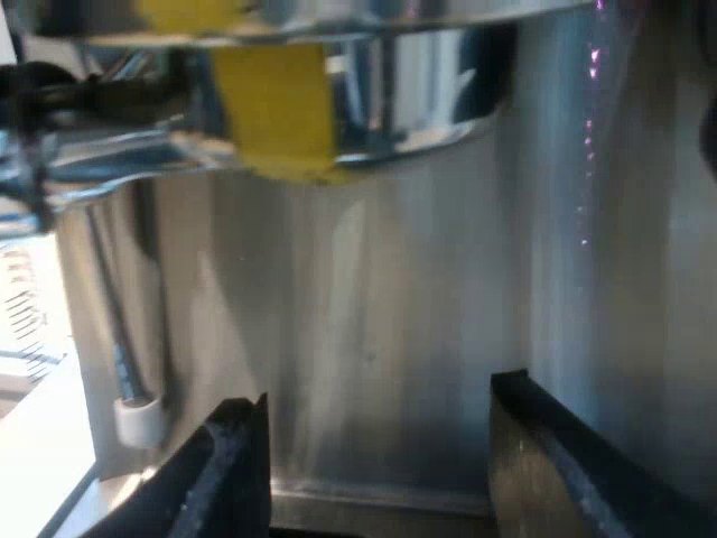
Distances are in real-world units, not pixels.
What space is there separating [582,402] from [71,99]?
15.2 cm

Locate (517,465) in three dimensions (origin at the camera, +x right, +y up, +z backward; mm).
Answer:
(23, -28, -106)

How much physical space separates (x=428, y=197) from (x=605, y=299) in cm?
5.3

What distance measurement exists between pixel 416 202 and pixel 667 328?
0.074 metres

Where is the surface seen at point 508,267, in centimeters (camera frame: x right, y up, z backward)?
(3.7, 0.4, -18.0)

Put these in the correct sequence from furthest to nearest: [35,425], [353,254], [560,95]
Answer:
[35,425], [353,254], [560,95]

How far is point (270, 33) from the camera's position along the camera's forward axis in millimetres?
74

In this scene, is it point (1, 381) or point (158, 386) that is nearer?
point (158, 386)

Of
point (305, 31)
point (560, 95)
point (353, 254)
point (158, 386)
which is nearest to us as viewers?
point (305, 31)

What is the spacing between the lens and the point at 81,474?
24.2cm

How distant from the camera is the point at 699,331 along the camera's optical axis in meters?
0.180

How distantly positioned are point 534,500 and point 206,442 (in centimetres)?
4.8

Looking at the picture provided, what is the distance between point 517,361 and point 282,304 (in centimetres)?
6.8

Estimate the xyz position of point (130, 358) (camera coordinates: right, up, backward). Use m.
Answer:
(-0.072, -0.023, -0.207)

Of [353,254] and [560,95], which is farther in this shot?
[353,254]

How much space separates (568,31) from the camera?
0.156m

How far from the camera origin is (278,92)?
0.087m

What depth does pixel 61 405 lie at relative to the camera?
0.913 feet

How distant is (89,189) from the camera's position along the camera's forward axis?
107mm

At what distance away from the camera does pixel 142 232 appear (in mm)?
192

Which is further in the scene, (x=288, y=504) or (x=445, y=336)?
(x=288, y=504)

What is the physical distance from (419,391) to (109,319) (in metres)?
0.093

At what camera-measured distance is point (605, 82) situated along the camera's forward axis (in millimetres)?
159
